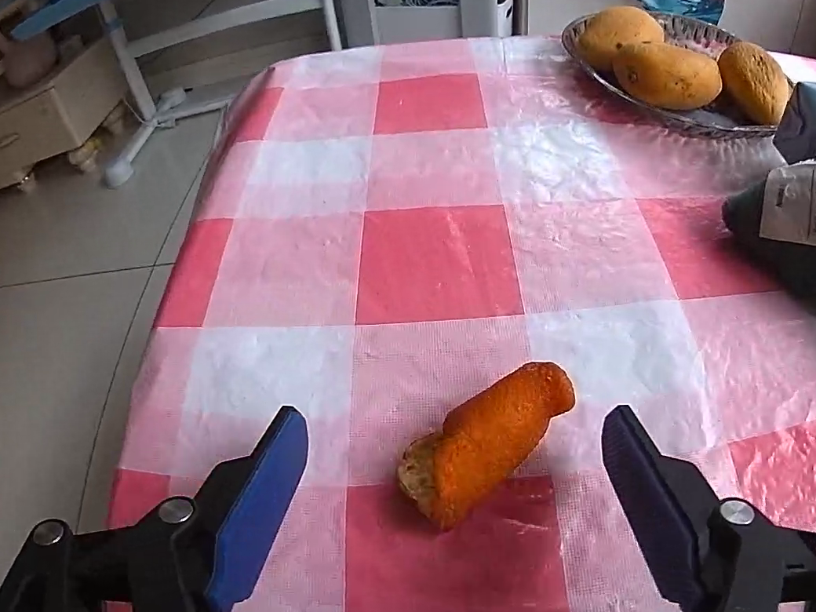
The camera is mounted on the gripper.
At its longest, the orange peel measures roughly 52mm.
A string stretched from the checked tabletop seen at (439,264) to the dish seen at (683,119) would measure 148mm.
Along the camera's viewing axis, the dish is 214mm out.
